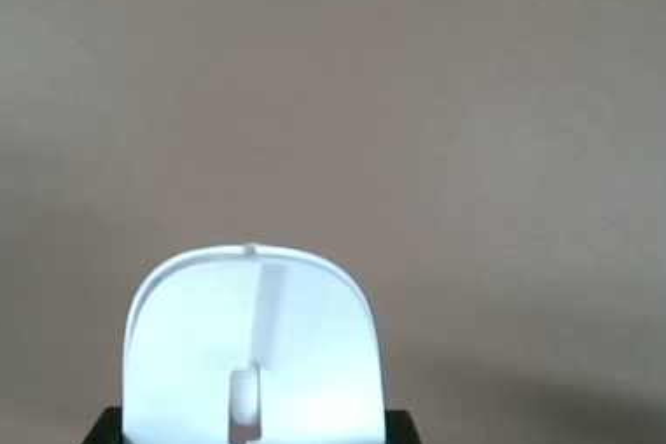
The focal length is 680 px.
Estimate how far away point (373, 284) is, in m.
0.357
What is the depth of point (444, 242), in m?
0.357
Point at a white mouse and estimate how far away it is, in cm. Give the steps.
Location: (252, 381)
Edge pixels: (125, 435), (383, 432)
Size in pixels = √((383 − 125)² + (435 − 432)²) = 258 px
Real size ≈ 5.2 cm
Distance from the camera = focal length × real size / size in pixels = 680 × 5.2 / 258 = 13.7 cm
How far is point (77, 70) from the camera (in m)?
0.349
